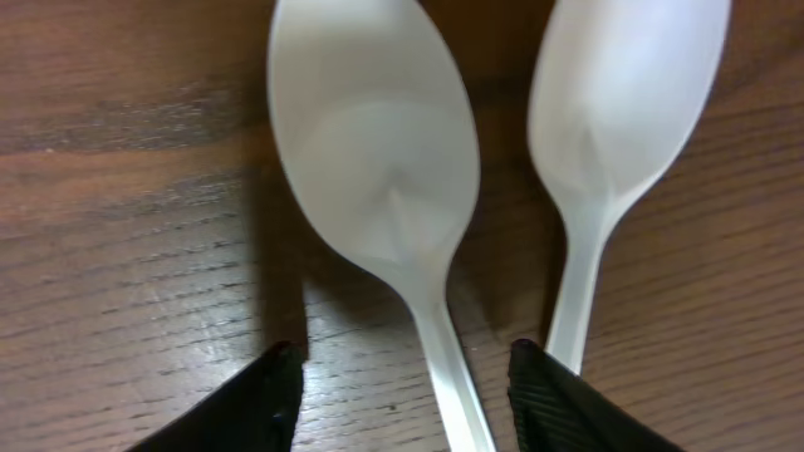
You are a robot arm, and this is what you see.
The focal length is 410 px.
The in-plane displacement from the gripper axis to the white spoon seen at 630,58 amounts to 4.7cm right and 6.8cm up.
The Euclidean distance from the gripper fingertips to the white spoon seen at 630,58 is 8.4cm.
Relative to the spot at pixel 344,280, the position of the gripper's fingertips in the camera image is lower.
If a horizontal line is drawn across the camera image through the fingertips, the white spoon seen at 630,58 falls above it.
